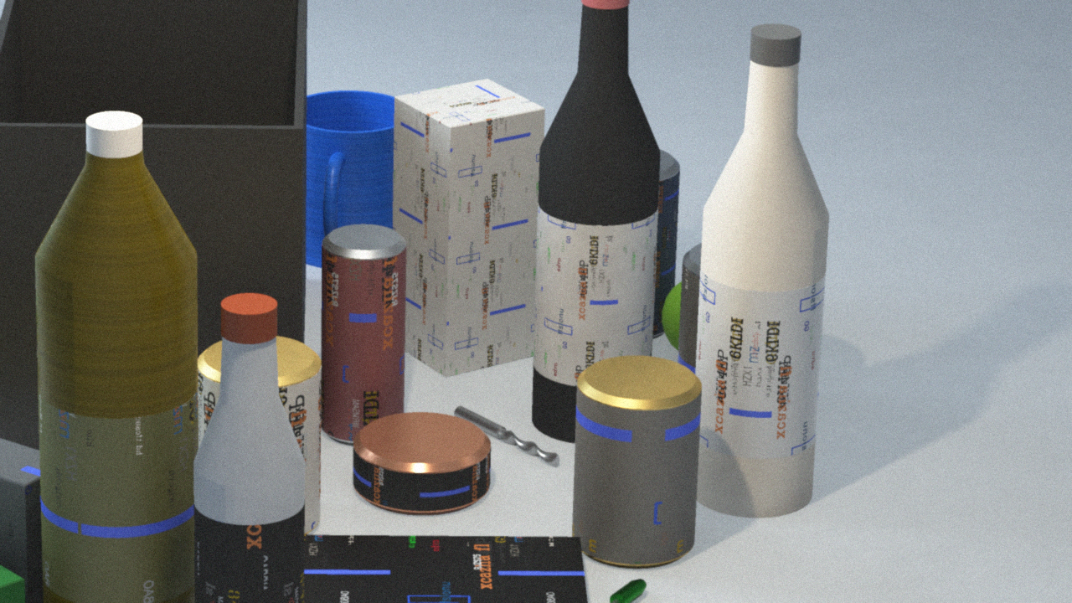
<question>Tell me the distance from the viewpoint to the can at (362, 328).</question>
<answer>7.8 ft</answer>
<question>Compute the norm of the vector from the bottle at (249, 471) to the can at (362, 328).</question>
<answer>1.2 ft</answer>
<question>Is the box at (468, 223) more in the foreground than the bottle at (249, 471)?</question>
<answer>nope</answer>
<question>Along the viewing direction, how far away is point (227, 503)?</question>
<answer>6.6 ft</answer>
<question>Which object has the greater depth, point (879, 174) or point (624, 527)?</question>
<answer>point (879, 174)</answer>
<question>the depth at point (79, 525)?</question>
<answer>6.8 ft</answer>
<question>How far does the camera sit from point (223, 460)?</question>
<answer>6.6 ft</answer>
